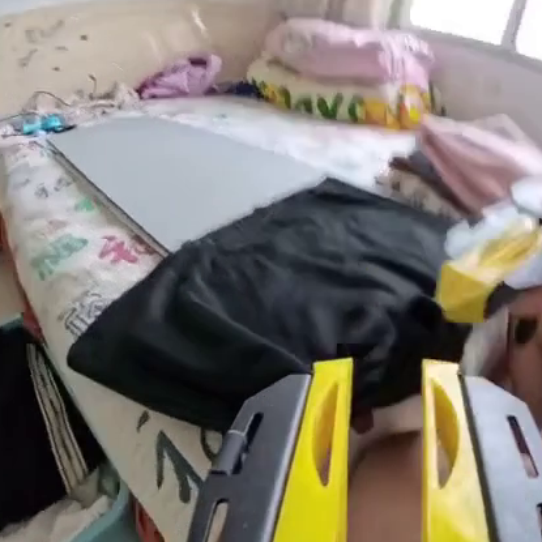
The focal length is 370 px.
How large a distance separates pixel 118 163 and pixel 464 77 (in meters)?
1.978

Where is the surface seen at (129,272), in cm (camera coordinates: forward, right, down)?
(53.0, -20.4, -0.4)

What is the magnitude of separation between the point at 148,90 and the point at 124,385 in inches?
91.23

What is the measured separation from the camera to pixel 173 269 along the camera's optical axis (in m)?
0.444

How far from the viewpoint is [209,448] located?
0.902 feet

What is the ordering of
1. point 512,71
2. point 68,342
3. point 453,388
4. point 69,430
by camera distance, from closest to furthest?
point 453,388 → point 68,342 → point 69,430 → point 512,71

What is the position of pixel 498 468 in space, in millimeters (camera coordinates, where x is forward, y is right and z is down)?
(61, 49, 43)

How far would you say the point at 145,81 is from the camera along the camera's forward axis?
2.258 m

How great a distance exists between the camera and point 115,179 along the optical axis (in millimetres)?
857

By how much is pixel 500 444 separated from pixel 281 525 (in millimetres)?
55

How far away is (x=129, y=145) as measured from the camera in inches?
45.59

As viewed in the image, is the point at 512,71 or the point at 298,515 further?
the point at 512,71

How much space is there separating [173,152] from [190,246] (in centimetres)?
66.7

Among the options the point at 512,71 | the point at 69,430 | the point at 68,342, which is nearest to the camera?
the point at 68,342

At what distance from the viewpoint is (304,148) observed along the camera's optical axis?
46.68 inches

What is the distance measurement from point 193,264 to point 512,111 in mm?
2123

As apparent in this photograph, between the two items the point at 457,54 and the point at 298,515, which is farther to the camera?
the point at 457,54

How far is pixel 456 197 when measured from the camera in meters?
0.800

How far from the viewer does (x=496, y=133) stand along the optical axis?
89.3cm

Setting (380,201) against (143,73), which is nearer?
(380,201)

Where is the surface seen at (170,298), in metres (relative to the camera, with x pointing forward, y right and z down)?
(0.387, -0.105, 0.025)

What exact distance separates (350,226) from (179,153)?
67.0 cm

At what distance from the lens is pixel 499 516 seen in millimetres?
50
